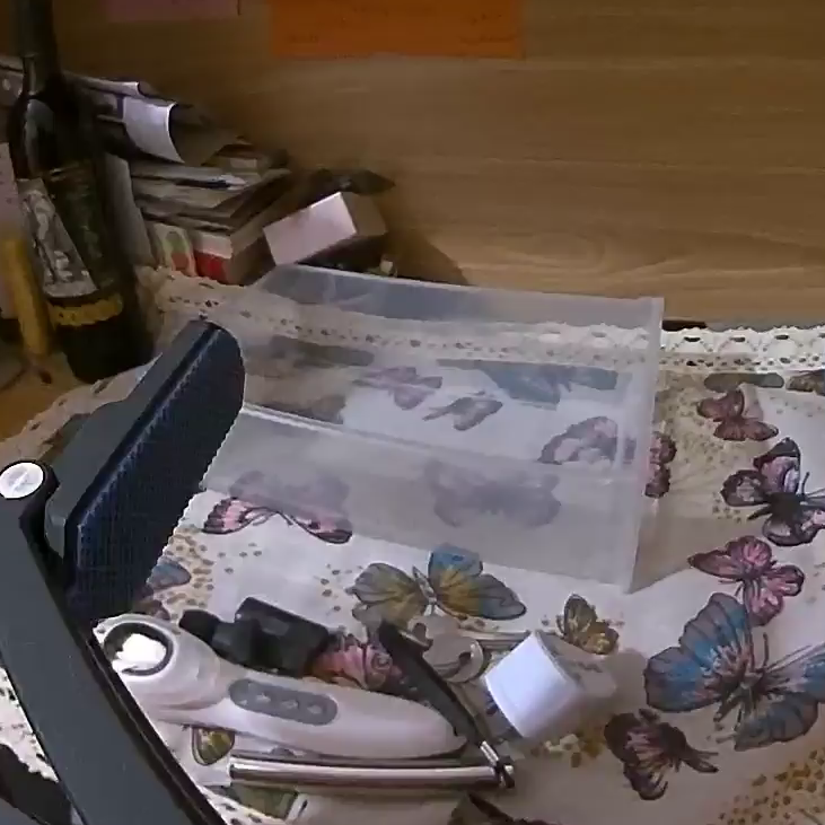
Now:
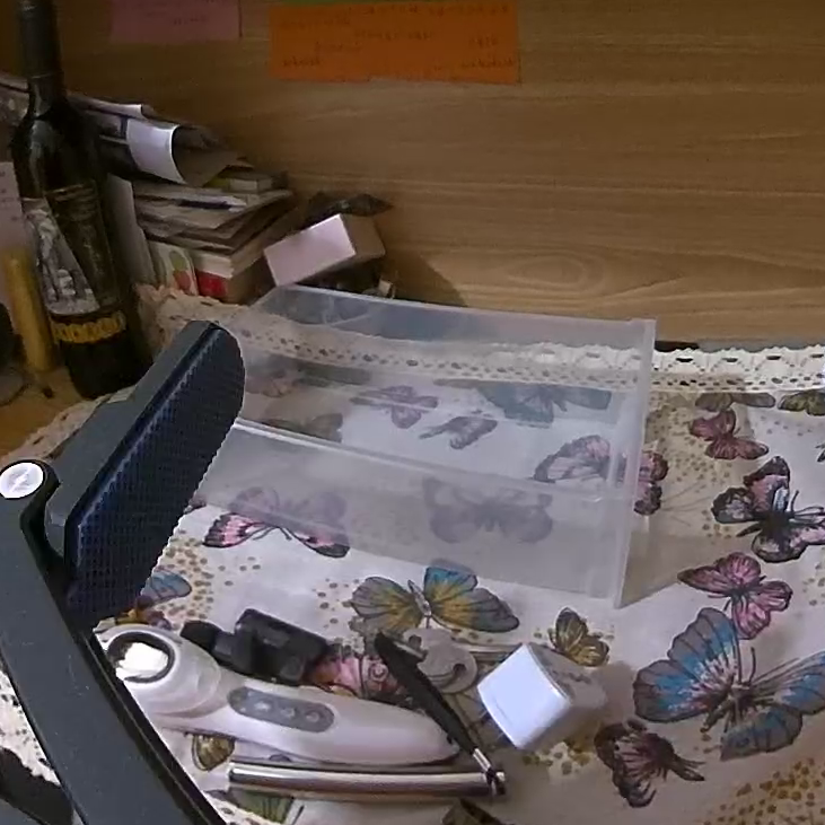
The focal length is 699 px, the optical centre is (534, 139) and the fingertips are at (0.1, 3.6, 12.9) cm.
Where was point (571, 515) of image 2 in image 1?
[578, 497]
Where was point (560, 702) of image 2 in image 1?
[570, 691]
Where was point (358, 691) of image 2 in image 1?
[361, 681]
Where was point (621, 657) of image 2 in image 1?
[631, 644]
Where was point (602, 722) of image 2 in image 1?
[612, 712]
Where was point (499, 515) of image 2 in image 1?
[504, 498]
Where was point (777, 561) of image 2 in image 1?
[788, 545]
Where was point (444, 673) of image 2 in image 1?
[449, 662]
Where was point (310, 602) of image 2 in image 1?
[313, 589]
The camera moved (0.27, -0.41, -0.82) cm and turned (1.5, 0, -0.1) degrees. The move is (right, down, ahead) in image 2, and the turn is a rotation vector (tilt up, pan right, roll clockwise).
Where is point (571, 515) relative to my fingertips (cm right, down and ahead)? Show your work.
Same point in image 1: (578, 497)
Lens distortion: too large to triangulate
Depth ≈ 26.3 cm
Right of the camera ≈ 1.6 cm
Down from the camera ≈ 15.8 cm
From the fingertips = (right, down, depth) - fingertips = (1.6, 15.8, 26.3) - (0.1, 3.6, 12.9) = (1.5, 12.2, 13.4) cm
Between the fingers? no
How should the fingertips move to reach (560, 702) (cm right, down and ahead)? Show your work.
Same point in image 1: (570, 691)
Lens distortion: too large to triangulate
Depth ≈ 18.2 cm
Right of the camera ≈ 0.9 cm
Down from the camera ≈ 19.3 cm
From the fingertips = (right, down, depth) - fingertips = (0.9, 19.3, 18.2) - (0.1, 3.6, 12.9) = (0.8, 15.7, 5.3) cm
Between the fingers? no
